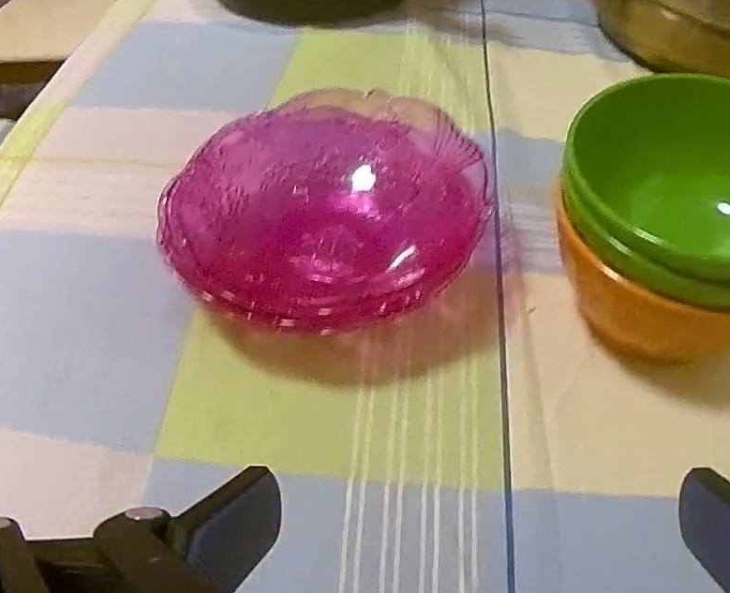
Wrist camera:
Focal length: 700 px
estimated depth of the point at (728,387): 0.36 m
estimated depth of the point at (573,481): 0.33 m
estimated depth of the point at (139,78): 0.56 m
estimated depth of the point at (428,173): 0.43 m
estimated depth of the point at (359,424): 0.35 m
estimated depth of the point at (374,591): 0.29 m
